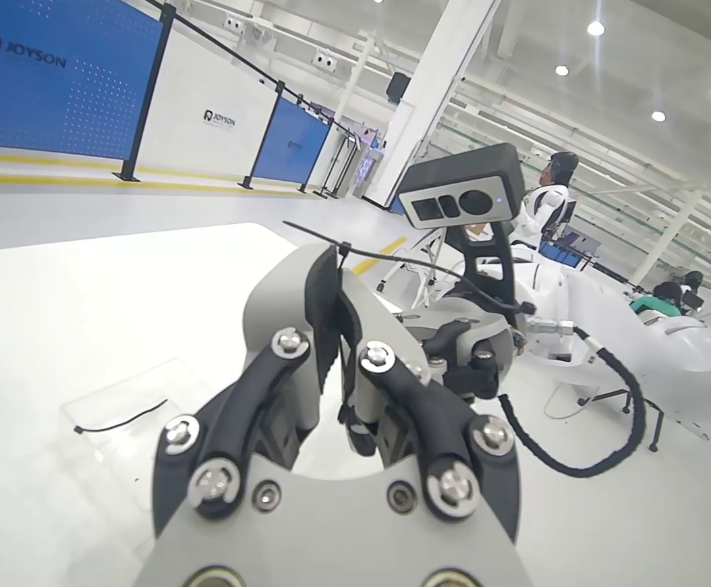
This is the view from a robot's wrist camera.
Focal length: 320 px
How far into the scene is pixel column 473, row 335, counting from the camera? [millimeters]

175 mm.

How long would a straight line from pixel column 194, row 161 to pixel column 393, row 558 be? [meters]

3.140 m.

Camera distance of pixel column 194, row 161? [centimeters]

260.4 cm.

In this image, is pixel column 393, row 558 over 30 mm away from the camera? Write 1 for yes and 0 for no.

1

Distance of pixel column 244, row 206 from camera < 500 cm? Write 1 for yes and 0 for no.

1

